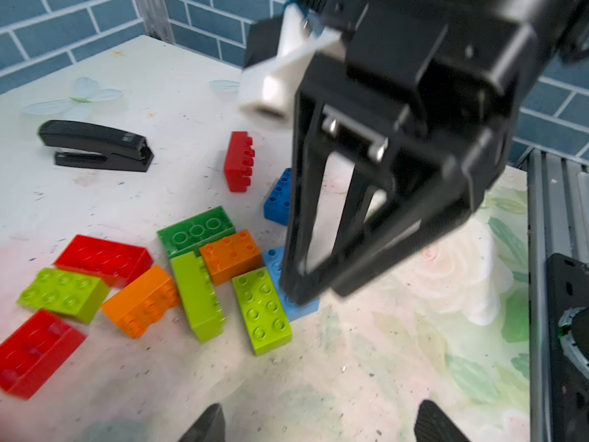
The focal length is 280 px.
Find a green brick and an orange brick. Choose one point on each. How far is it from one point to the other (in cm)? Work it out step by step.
Green brick: at (267, 325), depth ≈ 22.4 cm
Orange brick: at (139, 305), depth ≈ 21.3 cm
Difference in the image plane ≈ 9.6 cm
Depth difference = 22.4 - 21.3 = 1.1 cm
Straight-line distance = √(difference in the image plane² + depth difference²) = √(9.6² + 1.1²) = 9.7 cm
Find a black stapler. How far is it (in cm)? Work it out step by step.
Position in the image: (116, 150)
Opposite edges: (93, 168), (97, 125)
Size in the image = √((97 - 93)² + (168 - 125)²) = 43 px
Physical size ≈ 4.5 cm
Distance from the camera = focal length · physical size / size in the image = 280 · 4.5 / 43 = 29.3 cm
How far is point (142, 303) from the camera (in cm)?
21.5
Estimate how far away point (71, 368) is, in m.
0.211
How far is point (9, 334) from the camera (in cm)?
22.0
